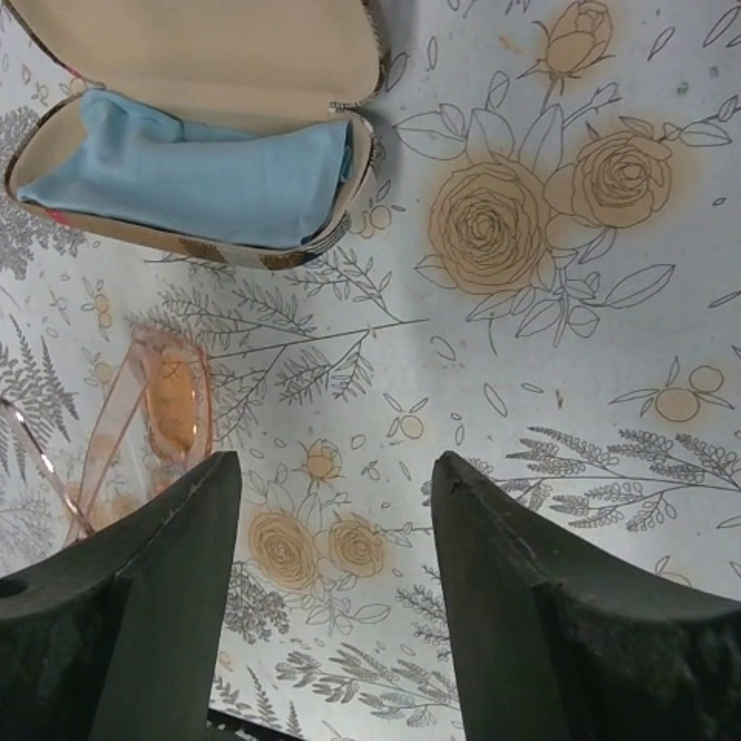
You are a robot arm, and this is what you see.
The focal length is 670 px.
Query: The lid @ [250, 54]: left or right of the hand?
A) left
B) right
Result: A
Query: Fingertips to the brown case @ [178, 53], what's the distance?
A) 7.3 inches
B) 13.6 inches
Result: A
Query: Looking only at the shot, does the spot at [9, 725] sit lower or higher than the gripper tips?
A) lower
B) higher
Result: A
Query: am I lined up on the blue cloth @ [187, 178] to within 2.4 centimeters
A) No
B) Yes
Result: A
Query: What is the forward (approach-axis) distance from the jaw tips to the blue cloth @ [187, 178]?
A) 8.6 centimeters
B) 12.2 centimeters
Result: B
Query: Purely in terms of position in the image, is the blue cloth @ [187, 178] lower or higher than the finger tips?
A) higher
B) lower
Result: A
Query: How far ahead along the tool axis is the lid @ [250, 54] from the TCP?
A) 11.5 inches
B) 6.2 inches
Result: B
